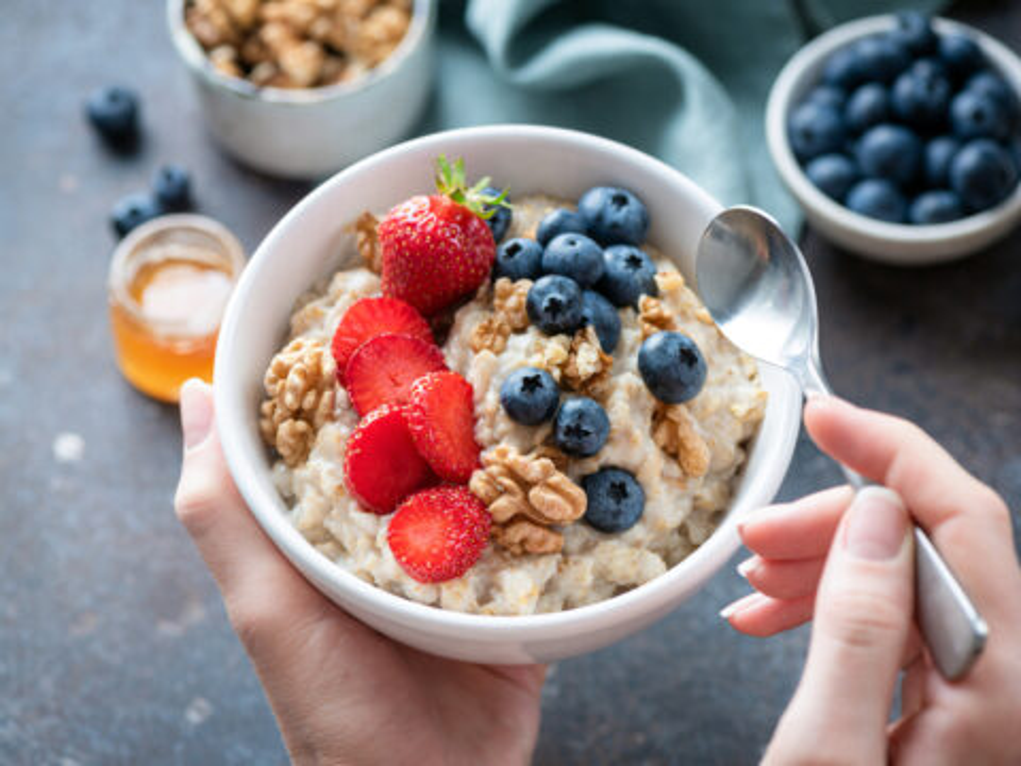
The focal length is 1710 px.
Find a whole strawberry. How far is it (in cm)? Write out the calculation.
Pixel: (439, 241)
Edge pixels: (409, 303), (462, 162)
Size in pixels = √((462 − 409)² + (303 − 162)²) = 151 px
True size ≈ 3.7 cm
Depth = focal length × true size / size in pixels = 1710 × 3.7 / 151 = 41.9 cm
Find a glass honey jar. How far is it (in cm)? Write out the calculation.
Pixel: (171, 301)
Edge pixels: (147, 394), (192, 215)
Size in pixels = √((192 − 147)² + (394 − 215)²) = 185 px
True size ≈ 6.1 cm
Depth = focal length × true size / size in pixels = 1710 × 6.1 / 185 = 56.4 cm
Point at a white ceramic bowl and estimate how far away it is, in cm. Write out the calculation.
Pixel: (335, 250)
Edge pixels: (364, 160), (607, 641)
Size in pixels = √((607 − 364)² + (641 − 160)²) = 539 px
True size ≈ 13.7 cm
Depth = focal length × true size / size in pixels = 1710 × 13.7 / 539 = 43.5 cm
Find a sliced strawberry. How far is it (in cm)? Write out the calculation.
Pixel: (445, 424)
Edge pixels: (432, 373), (458, 481)
Size in pixels = √((458 − 432)² + (481 − 373)²) = 111 px
True size ≈ 2.6 cm
Depth = focal length × true size / size in pixels = 1710 × 2.6 / 111 = 40.1 cm
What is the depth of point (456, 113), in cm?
60.9
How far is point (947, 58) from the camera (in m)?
0.574
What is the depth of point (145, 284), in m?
0.574
